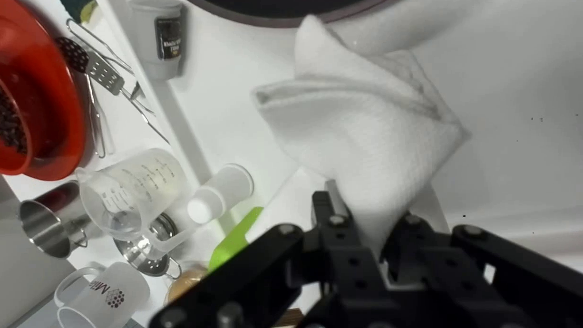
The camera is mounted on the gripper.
Please report the distance between the lens and the cloth located at (x=363, y=127). [inches] Roughly is fine. Answer in JSON. Answer: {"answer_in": 5}
distance from camera to the surface at (x=132, y=308) (inches)? Roughly is fine. Answer in JSON. Answer: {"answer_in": 21}
How far would I have to move to get from the surface at (x=29, y=44) to the cloth located at (x=363, y=127) in a straight line (inches)? Roughly is fine. Answer in JSON. Answer: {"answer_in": 18}
Now determine: the surface at (x=475, y=158) or the surface at (x=29, y=44), which is farther from the camera? Answer in JSON. Answer: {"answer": "surface at (x=29, y=44)"}
Where along the depth axis is the surface at (x=147, y=218), counting from the camera (inches)? Roughly is fine. Answer in JSON. Answer: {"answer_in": 14}
What distance is the surface at (x=225, y=52) from the camera at (inches)? Roughly is fine. Answer in JSON. Answer: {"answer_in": 13}
